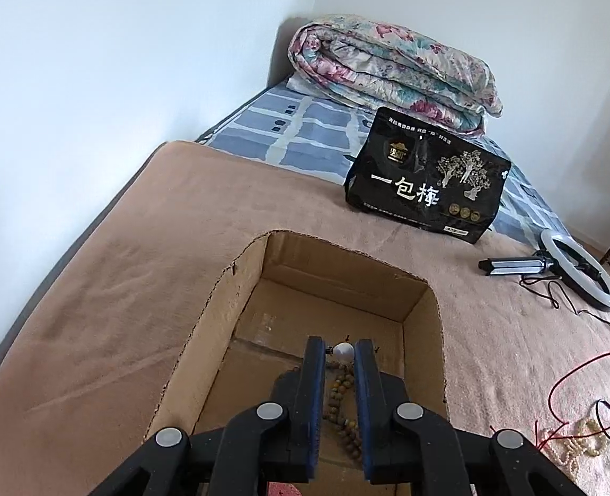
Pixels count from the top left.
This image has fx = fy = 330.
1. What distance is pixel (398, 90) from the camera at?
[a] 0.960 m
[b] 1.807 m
[a]
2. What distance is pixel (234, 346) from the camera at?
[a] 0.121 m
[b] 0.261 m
[b]
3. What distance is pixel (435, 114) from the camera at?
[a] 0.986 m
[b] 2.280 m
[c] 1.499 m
[a]
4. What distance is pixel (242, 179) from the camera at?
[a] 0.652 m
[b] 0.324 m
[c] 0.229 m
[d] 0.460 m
[d]
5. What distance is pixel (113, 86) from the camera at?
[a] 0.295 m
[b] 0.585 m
[a]
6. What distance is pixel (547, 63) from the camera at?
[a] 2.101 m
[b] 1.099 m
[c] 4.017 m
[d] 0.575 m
[b]
